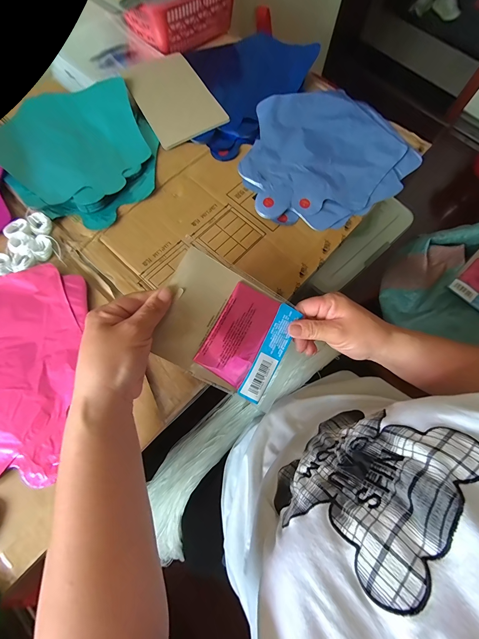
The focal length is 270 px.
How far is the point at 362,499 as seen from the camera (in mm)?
187

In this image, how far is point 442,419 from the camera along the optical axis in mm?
197

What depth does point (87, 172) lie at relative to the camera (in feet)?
1.292

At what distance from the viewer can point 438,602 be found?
131 millimetres

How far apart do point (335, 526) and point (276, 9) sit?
225.7 centimetres

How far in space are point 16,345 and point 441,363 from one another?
480 millimetres

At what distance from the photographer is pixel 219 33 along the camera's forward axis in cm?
52.7

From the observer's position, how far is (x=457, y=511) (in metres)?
0.146

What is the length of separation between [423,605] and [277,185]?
42.3 cm

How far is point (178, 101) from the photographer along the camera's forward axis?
0.445m

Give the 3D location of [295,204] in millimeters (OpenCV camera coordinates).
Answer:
(79, -163, 386)

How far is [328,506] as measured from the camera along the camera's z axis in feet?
0.654

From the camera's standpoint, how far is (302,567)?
0.173 m

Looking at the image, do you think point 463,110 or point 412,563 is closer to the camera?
point 412,563

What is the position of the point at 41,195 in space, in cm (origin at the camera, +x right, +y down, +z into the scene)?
(-27.4, -17.1, 37.7)

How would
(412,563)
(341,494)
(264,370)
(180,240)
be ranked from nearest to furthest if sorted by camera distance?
(412,563)
(341,494)
(264,370)
(180,240)

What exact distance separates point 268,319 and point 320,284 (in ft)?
1.825

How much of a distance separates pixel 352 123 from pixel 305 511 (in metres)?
0.554

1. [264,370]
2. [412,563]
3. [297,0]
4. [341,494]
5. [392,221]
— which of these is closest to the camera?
[412,563]

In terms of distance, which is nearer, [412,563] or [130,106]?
[412,563]

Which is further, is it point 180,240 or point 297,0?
point 297,0

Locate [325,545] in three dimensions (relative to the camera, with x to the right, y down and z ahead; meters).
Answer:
(0.055, 0.146, 0.177)

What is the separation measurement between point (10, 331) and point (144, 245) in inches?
7.32
